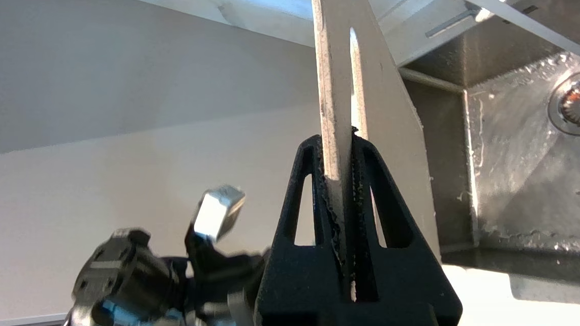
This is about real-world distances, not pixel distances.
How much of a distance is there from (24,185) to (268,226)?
43.4cm

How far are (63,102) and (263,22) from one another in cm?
40.8

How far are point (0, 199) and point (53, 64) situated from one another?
23.5 centimetres

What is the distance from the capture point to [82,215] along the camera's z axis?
570mm

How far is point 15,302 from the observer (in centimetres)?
52.0

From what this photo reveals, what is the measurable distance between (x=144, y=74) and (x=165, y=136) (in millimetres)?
125

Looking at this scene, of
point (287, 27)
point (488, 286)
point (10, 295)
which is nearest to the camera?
point (488, 286)

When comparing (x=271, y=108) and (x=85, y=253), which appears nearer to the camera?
(x=85, y=253)

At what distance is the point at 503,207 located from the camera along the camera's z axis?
66.3 centimetres

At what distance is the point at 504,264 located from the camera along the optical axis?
0.51 m

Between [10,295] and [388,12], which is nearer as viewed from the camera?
[10,295]

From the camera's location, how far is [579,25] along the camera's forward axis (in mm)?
513

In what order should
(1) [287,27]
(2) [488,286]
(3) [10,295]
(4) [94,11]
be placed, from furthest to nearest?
(1) [287,27]
(4) [94,11]
(3) [10,295]
(2) [488,286]

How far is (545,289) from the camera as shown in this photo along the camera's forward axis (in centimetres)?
39.3

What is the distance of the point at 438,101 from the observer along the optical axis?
73.3 centimetres

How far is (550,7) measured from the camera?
47.8 centimetres

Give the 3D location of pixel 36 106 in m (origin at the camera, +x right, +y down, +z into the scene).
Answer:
(-0.420, -0.093, 0.557)

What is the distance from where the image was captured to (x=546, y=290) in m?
0.39

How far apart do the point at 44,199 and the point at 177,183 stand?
8.16 inches

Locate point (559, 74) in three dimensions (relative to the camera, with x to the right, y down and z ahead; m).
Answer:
(0.506, -0.166, 0.589)

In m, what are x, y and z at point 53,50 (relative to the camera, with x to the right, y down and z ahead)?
(-0.407, -0.194, 0.577)

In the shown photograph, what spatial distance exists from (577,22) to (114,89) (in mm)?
800

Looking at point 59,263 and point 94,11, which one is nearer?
point 59,263
